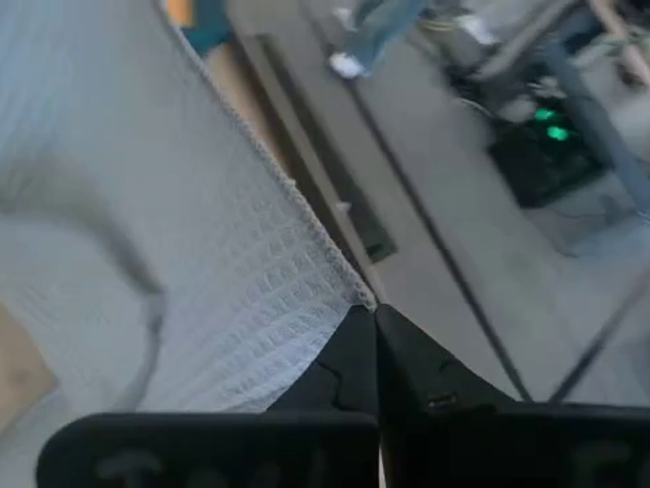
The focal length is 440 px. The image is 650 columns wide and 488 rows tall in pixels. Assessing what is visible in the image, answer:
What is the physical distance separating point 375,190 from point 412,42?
51.77 inches

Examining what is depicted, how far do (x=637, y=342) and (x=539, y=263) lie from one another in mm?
920

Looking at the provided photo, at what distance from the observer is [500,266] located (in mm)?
2231

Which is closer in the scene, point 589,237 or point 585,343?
point 585,343

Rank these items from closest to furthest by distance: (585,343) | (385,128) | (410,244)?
(410,244)
(385,128)
(585,343)

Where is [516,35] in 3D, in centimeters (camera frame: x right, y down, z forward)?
(129.3, -140.3, 295.5)

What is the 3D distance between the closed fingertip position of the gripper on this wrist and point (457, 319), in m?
1.883

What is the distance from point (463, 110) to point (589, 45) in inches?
30.65

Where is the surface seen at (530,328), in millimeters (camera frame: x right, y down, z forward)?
(1009, 417, 2155)

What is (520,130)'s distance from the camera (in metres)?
2.514

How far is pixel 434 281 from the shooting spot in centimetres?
190.0

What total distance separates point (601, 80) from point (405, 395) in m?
3.051

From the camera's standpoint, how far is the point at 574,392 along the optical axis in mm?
2135

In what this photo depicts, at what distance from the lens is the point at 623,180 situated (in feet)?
7.834

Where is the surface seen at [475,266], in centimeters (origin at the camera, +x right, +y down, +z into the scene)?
(72.6, 10.8, 211.3)

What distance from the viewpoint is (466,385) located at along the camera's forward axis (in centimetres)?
6.6

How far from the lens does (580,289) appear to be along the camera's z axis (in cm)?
259.6

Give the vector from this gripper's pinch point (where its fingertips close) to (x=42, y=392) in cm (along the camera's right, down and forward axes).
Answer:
(-19.9, 8.0, 18.1)

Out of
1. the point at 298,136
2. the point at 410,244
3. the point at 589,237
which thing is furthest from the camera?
the point at 589,237

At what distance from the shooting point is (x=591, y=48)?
8.306 feet

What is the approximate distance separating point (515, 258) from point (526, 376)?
647mm

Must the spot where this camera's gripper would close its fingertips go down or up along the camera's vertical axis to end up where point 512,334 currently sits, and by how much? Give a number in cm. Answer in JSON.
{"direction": "down", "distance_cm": 40.4}

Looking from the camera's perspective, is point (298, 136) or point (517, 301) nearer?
point (298, 136)

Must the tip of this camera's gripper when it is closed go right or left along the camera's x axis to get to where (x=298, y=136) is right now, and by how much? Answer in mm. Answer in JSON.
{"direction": "left", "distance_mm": 41}

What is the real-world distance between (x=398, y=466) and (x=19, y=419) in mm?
298

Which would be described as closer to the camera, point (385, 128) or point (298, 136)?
point (298, 136)

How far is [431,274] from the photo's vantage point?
1.911m
